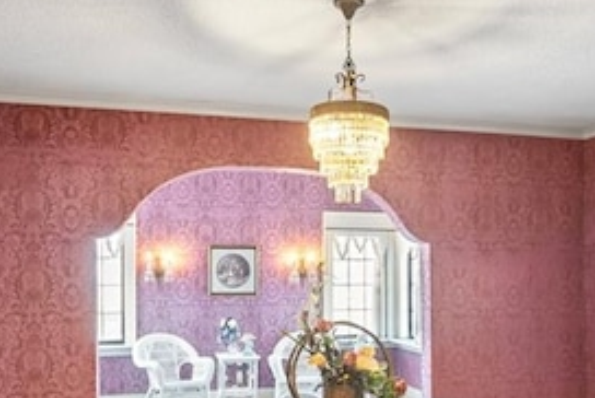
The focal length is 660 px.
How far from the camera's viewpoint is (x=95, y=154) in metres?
4.65

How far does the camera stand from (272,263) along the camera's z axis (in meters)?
7.85

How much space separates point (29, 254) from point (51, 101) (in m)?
1.05

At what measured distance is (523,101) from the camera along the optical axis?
15.5 ft

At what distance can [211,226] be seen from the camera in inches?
304

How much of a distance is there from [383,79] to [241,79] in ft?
2.90

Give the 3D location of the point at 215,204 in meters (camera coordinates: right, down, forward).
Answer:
(-0.96, 0.09, 7.77)

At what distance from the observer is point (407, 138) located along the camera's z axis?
17.3ft

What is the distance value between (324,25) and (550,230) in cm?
317

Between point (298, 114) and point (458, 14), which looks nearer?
point (458, 14)

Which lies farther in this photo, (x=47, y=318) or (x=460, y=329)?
(x=460, y=329)

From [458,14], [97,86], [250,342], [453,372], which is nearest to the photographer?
[458,14]

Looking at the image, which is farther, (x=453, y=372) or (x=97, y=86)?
(x=453, y=372)

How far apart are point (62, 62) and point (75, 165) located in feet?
3.14

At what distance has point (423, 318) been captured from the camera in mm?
5318

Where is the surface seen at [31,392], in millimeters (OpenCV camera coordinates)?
(-1794, 1313, 4349)

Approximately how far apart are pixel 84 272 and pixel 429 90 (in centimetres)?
265

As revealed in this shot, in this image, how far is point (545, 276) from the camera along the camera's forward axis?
17.9 ft

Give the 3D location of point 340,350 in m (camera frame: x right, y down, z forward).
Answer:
(0.18, 0.65, 2.73)

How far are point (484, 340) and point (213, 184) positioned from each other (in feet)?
12.4

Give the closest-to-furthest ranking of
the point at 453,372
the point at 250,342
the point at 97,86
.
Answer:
the point at 97,86
the point at 453,372
the point at 250,342

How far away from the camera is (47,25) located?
3.29m

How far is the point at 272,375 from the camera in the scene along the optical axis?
7.47 meters
